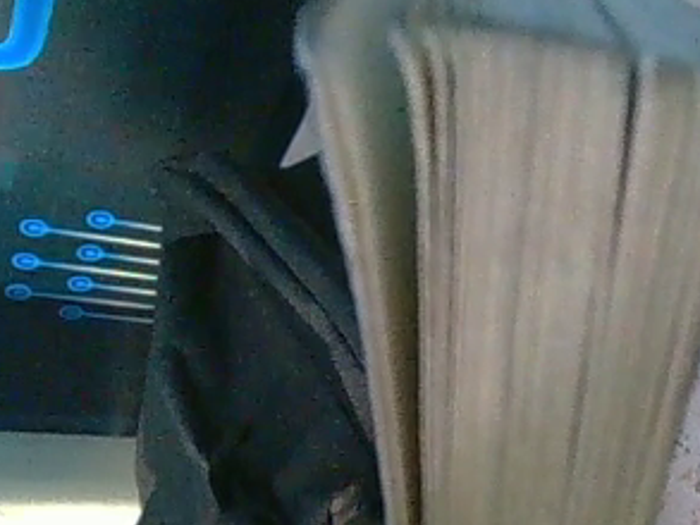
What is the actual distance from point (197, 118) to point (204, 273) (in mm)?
205

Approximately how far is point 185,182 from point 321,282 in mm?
116

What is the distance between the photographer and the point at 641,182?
4.5 centimetres

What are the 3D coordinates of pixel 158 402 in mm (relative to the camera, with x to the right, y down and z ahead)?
(-81, 61, 416)

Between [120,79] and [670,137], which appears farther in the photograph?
[120,79]

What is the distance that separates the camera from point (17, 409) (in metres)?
0.836

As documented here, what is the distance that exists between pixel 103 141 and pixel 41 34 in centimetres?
8.3

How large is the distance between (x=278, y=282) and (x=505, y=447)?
0.308 meters

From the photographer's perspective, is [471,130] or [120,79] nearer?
[471,130]

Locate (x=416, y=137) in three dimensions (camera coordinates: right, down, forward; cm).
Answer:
(0.3, -0.6, 4.6)

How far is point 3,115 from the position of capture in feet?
1.924

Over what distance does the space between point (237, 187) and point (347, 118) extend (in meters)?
0.355

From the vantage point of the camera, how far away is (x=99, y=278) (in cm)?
71.4

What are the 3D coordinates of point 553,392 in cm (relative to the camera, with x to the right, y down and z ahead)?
(1.1, 0.7, 4.8)

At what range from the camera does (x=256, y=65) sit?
580 millimetres

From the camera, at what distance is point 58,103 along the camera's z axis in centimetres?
58.3

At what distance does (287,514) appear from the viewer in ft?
1.128

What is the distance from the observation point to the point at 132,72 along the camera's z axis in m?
0.573

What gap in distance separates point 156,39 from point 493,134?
1.761 ft

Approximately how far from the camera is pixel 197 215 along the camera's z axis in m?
0.422
